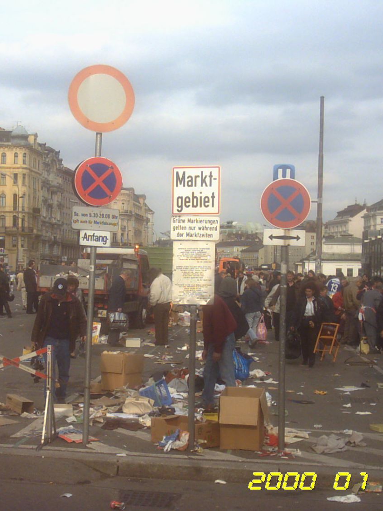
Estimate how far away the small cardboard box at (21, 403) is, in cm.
943.0
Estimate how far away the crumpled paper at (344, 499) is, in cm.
620.7
